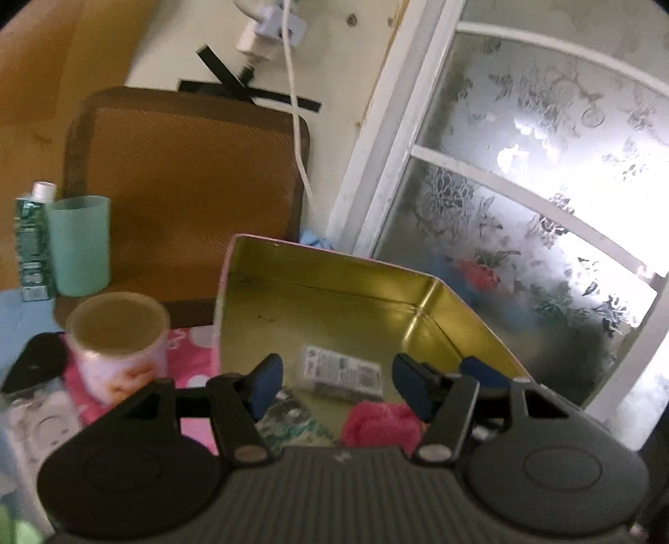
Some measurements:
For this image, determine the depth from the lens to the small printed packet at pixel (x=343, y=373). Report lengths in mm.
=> The camera is separated from the small printed packet at pixel (x=343, y=373) by 288 millimetres.
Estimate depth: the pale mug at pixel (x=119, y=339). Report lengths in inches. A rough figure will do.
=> Seen from the camera, the pale mug at pixel (x=119, y=339) lies at a depth of 7 inches.
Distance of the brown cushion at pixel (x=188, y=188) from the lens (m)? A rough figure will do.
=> The estimated depth of the brown cushion at pixel (x=188, y=188) from the camera is 0.37 metres.
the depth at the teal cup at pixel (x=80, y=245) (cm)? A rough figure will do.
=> In camera coordinates, the teal cup at pixel (x=80, y=245) has a depth of 25 centimetres.
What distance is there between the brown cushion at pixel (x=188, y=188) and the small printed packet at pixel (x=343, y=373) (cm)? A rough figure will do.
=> Between the brown cushion at pixel (x=188, y=188) and the small printed packet at pixel (x=343, y=373), the distance is 31 centimetres.
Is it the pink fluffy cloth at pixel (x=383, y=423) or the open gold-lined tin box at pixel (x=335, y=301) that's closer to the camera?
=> Comparing the pink fluffy cloth at pixel (x=383, y=423) and the open gold-lined tin box at pixel (x=335, y=301), the smaller distance from the camera belongs to the pink fluffy cloth.
